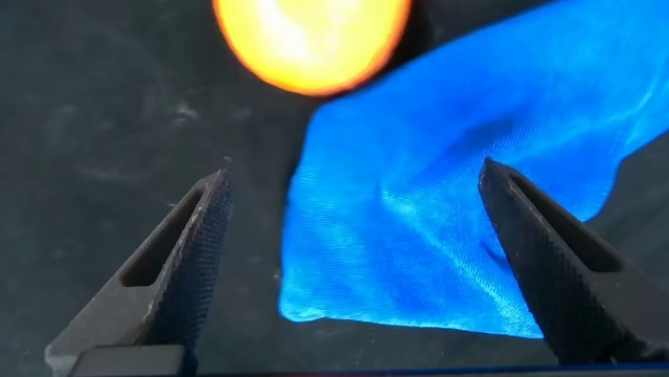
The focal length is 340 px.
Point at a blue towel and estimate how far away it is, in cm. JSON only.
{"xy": [459, 189], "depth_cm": 15.1}
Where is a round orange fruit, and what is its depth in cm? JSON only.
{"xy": [312, 42], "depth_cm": 11.4}
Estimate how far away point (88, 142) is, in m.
0.17
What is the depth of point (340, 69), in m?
0.12
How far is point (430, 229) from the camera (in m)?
0.16
